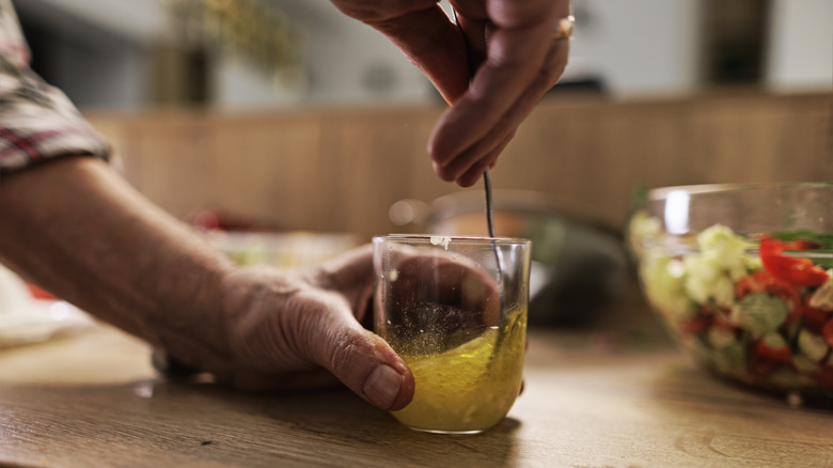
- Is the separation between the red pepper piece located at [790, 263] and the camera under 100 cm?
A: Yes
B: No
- A
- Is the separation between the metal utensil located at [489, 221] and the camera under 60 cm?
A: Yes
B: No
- A
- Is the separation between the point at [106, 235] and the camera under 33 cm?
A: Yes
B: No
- B
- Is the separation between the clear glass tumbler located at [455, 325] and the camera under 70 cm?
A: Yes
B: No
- A
